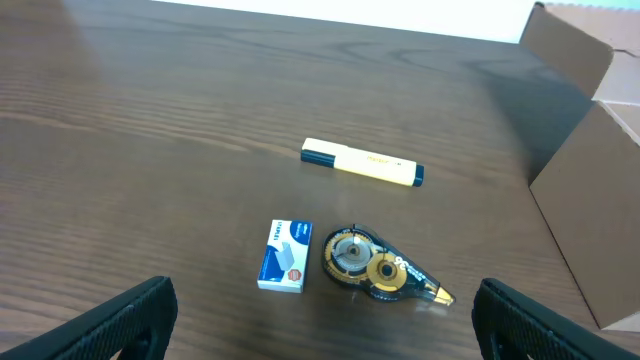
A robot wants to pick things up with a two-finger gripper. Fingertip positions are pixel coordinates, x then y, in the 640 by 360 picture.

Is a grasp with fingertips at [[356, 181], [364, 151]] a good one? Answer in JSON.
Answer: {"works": true}

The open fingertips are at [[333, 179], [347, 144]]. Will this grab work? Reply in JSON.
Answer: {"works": true}

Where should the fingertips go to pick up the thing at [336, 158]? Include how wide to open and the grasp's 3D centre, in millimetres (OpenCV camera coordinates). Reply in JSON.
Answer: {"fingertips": [[353, 187], [367, 146]], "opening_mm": 59, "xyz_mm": [37, -14, 314]}

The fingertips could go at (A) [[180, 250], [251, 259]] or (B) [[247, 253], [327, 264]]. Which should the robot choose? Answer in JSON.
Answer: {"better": "B", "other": "misses"}

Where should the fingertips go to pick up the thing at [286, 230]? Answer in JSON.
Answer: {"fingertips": [[251, 254], [322, 263]]}

